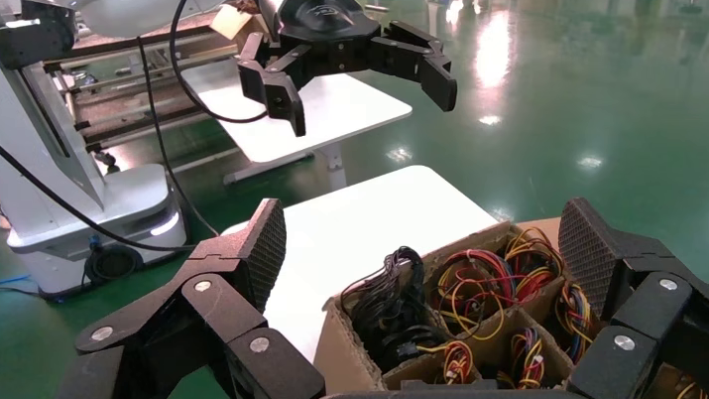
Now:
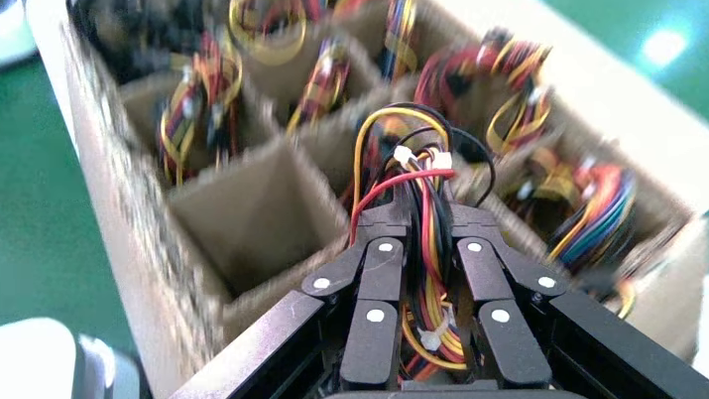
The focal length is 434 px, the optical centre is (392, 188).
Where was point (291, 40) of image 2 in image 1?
[493, 321]
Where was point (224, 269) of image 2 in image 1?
out of view
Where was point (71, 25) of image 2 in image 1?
[343, 313]
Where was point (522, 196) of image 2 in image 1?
out of view
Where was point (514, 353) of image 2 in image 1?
on the gripper
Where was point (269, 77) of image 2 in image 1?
[476, 349]
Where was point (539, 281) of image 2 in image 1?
on the gripper
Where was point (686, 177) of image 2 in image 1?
out of view
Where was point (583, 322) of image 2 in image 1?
on the gripper
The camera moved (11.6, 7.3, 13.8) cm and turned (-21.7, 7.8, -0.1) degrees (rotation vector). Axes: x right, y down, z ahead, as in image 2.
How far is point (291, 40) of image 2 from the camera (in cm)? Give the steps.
Match in image 1: (493, 321)
Lens distortion: small
Without the rotation = (493, 321) rotated by (21.7, -7.8, 0.1) degrees = (429, 152)
Parallax in x = 429 − 291 = 138 px
Pixels from centre = 429 − 392 = 37 px
Depth = (focal length × move right − pixels from centre × move ahead) ÷ parallax = (434 × 11.6 − 37 × 13.8) ÷ 138 = (5034.4 − 510.6) ÷ 138 = 4523.8 ÷ 138 = 32.8 cm
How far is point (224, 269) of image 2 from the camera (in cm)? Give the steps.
Match in image 1: out of view, so can't triangulate
Depth by eye ≈ 31.4 cm
